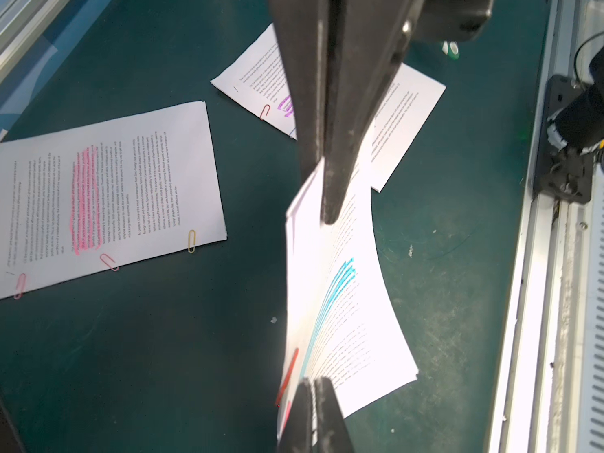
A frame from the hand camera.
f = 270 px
Find the left/right offset of the red paperclip at (21, 278) relative to the tips of the gripper.
a) right by 35.3 centimetres b) left by 35.3 centimetres
b) left by 35.3 centimetres
Along the line the hand is pointing, how far ahead of the fingertips does the red paperclip at (21, 278) lie?
a) 99.0 centimetres b) 20.8 centimetres c) 45.4 centimetres
b) 20.8 centimetres
